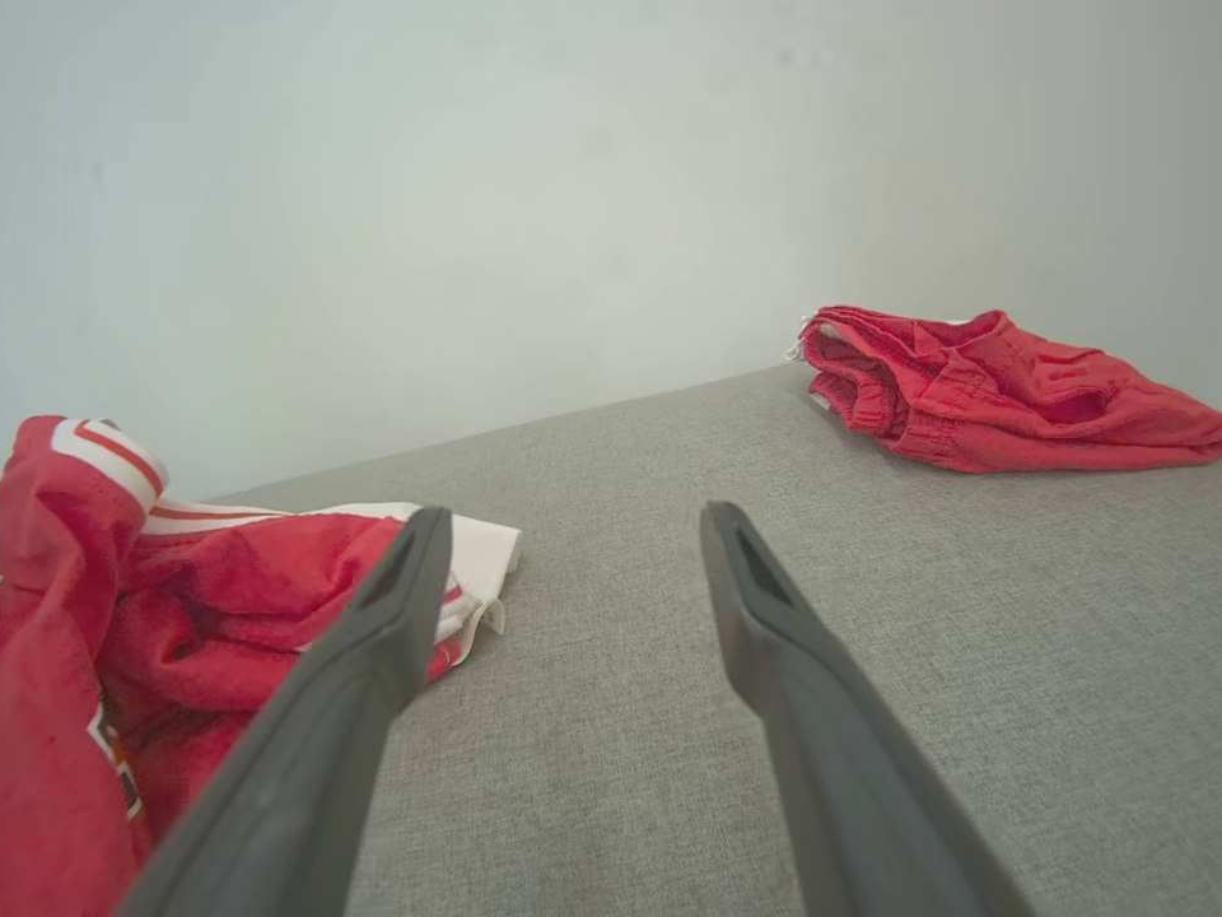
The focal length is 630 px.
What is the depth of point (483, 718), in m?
0.22
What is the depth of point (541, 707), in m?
0.22
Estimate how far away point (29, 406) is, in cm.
58.8
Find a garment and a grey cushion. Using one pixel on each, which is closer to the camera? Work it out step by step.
Garment: pixel (984, 399), depth: about 27.8 cm
Grey cushion: pixel (1125, 634), depth: about 20.7 cm
Compare the depths: 20.7 < 27.8
Closer to the camera: grey cushion
